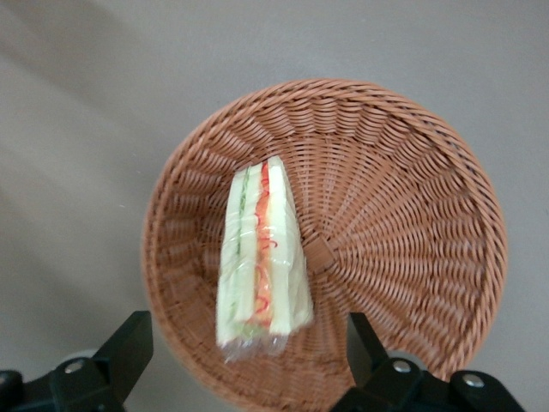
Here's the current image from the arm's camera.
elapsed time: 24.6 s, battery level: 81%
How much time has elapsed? The elapsed time is 24.6 seconds.
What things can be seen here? Wrapped sandwich, wicker basket, gripper fingers, grey surface
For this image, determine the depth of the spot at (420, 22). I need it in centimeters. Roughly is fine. approx. 29 centimeters
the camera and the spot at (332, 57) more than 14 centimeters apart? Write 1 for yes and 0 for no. 1
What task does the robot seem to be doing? Picking up or placing wrapped food
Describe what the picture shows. A sandwich in clear wrapping lies in a round brown wicker basket on a grey surface, with two black gripper fingers at the bottom edge.
